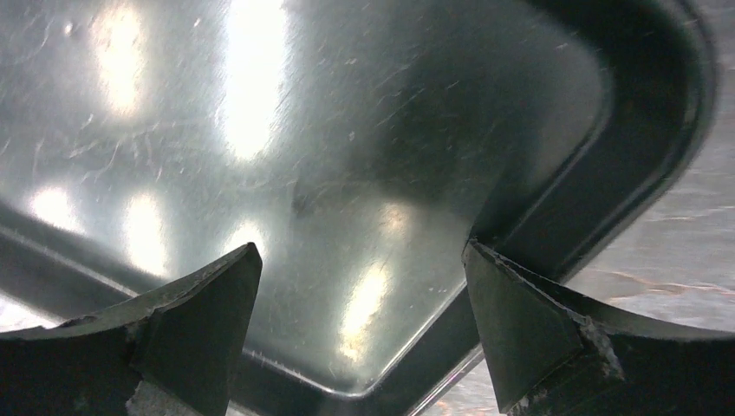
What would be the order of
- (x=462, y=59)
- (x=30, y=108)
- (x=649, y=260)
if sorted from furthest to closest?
(x=30, y=108), (x=649, y=260), (x=462, y=59)

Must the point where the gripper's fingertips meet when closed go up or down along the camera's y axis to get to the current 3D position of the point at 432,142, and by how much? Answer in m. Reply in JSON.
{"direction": "up", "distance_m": 0.041}

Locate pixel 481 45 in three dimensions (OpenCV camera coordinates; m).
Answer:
(0.036, -0.051, 0.116)

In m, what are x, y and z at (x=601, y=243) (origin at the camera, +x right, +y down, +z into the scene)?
(0.080, 0.011, 0.126)

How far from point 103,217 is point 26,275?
0.064m

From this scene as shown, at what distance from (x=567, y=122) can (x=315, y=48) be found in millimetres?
88

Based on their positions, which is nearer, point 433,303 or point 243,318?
point 243,318

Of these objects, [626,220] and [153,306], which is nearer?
[153,306]

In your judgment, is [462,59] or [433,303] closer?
[462,59]

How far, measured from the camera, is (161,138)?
158mm

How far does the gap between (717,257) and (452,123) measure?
4.24 inches

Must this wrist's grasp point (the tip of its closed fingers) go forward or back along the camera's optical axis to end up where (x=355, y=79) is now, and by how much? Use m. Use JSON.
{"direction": "back", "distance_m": 0.021}

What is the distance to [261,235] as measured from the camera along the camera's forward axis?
0.172 metres

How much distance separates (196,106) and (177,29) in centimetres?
2.8

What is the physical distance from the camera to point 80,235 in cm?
19.8

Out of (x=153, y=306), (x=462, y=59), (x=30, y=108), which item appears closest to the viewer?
(x=153, y=306)

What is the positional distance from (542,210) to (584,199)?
14 millimetres

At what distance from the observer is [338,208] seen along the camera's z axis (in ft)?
0.512

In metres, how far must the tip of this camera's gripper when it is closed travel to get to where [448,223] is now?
0.036

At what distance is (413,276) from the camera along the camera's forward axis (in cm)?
16.5

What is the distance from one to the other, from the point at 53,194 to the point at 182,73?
4.29 inches

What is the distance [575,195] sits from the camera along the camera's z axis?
5.11 inches

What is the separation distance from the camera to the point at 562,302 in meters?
0.087

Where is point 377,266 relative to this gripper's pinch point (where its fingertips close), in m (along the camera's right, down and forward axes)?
(0.007, 0.009, 0.017)

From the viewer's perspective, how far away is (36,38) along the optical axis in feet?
0.482

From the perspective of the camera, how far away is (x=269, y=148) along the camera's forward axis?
0.489 ft

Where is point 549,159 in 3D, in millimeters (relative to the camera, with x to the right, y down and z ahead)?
(64, -17, 130)
